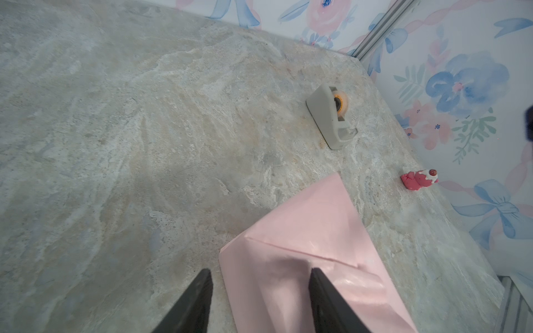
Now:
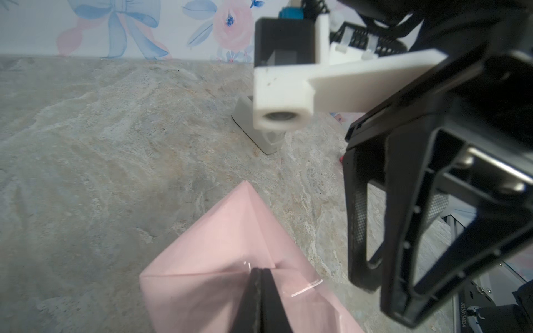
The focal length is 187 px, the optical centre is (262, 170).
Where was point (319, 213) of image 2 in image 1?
[368, 223]
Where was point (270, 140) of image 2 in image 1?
[340, 137]
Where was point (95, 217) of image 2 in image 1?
[190, 159]
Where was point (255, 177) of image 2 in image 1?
[316, 168]
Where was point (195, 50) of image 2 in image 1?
[284, 25]
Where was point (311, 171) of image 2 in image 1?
[369, 179]
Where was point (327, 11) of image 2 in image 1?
moved
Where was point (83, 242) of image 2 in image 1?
[181, 177]
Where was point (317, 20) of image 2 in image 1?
moved
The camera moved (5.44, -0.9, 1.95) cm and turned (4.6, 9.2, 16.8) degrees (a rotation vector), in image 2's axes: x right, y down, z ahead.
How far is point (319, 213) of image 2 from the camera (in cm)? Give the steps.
In image 1: (368, 223)
Lens distortion: small
Without the rotation = (368, 223) rotated by (-4.6, -9.2, -16.8) degrees = (345, 207)
Shift in x = 345 - 319 = 26 px
Pixels from centre = 345 - 262 = 83 px
Depth = (focal length * move right - pixels from centre * move ahead) / shift = (187 * 5.44 - 83 * 1.95) / 26 = (1017.28 - 161.85) / 26 = 855.43 / 26 = 32.9 cm
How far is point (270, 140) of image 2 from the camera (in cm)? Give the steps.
In image 1: (340, 137)
Lens distortion: small
Without the rotation = (340, 137) rotated by (-4.6, -9.2, -16.8) degrees = (297, 138)
Shift in x = 297 - 270 = 27 px
Pixels from centre = 297 - 262 = 35 px
Depth = (focal length * move right - pixels from centre * move ahead) / shift = (187 * 5.44 - 35 * 1.95) / 27 = (1017.28 - 68.25) / 27 = 949.03 / 27 = 35.1 cm
